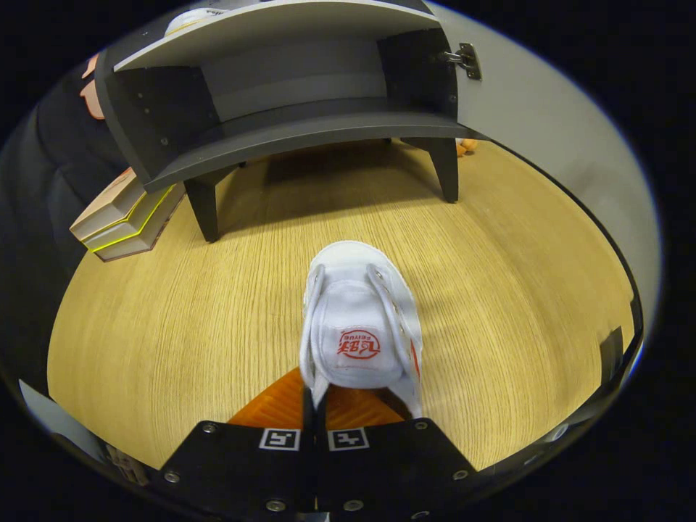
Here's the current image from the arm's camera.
Check whether the distance from the camera to the open shoe cabinet at (x=291, y=109) exceeds 60 cm. Yes or no?
No
Check whether the distance from the camera to the table at (x=495, y=275) exceeds 10 cm. Yes or no?
Yes
Check whether the distance from the camera to pixel (x=156, y=264) exceeds 40 cm. Yes or no?
No
